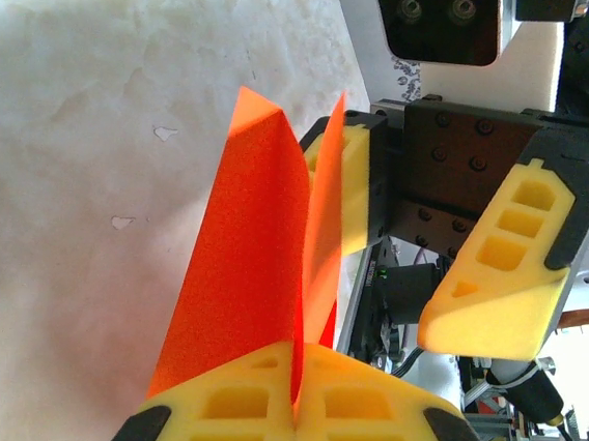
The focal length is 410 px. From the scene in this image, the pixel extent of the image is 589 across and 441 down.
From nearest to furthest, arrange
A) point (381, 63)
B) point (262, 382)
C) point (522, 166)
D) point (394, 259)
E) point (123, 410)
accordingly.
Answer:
point (262, 382) → point (522, 166) → point (123, 410) → point (394, 259) → point (381, 63)

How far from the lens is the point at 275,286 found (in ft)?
0.37

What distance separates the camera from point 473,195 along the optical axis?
165 mm

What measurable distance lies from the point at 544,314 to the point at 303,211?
68mm

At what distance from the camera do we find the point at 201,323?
0.11 metres

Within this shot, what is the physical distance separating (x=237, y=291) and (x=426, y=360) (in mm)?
518

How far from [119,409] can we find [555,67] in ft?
0.64

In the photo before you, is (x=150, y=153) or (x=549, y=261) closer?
(x=549, y=261)

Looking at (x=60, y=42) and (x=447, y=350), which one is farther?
(x=60, y=42)

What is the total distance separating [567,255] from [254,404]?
87mm

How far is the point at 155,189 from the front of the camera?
18.2cm

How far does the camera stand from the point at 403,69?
613 mm

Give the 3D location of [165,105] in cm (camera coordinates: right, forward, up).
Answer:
(-6.3, 19.6, 5.6)

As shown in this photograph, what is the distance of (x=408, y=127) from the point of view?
6.61 inches

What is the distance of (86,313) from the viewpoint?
142 millimetres

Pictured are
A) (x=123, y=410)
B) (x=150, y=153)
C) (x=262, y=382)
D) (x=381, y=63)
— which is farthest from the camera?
(x=381, y=63)

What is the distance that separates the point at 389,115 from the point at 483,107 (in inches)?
1.59

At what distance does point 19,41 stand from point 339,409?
152mm

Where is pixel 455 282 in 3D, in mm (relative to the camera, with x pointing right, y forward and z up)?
(43, 109, -16)

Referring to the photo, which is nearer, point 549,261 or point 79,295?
point 549,261

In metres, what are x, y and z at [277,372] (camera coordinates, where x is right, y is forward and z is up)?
(-0.003, 0.077, -0.029)

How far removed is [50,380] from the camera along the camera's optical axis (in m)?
0.13

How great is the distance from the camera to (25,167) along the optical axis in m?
0.13
